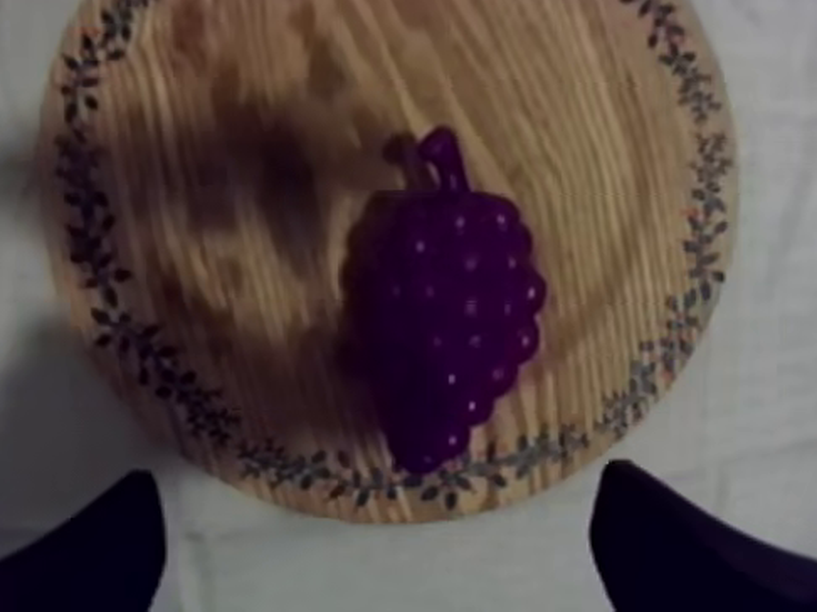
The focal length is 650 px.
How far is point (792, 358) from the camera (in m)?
0.312
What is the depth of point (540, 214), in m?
0.306
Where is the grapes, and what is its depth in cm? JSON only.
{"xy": [444, 325], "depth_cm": 28.7}
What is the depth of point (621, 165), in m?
0.305
